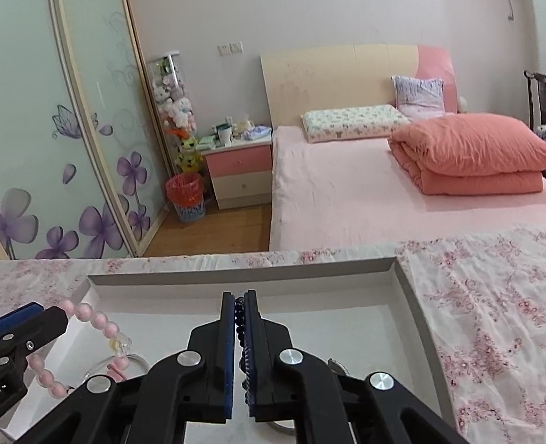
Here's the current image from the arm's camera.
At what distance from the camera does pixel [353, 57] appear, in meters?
1.781
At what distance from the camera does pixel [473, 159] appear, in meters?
0.871
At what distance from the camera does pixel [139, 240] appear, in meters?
1.721
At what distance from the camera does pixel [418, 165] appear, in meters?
1.100
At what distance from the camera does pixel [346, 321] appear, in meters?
0.235
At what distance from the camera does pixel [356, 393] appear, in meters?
0.071
